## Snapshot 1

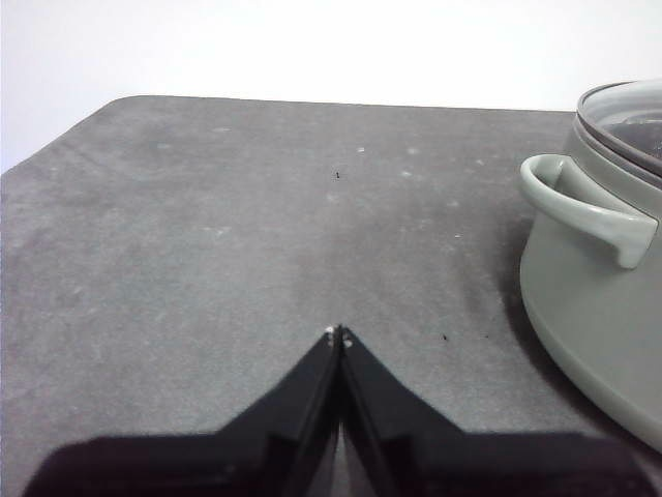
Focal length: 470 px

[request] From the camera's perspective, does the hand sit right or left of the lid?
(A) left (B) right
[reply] A
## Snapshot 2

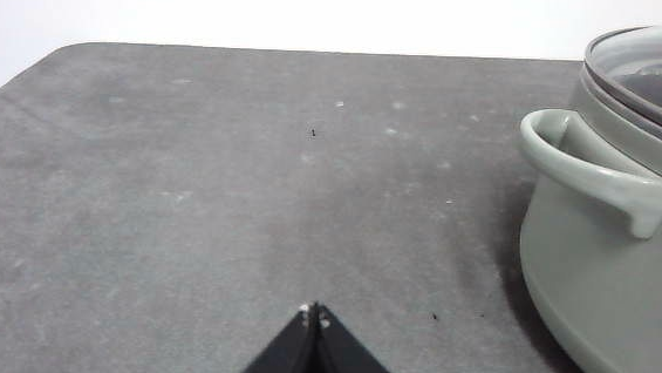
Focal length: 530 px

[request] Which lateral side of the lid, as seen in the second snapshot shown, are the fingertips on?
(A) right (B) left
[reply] B
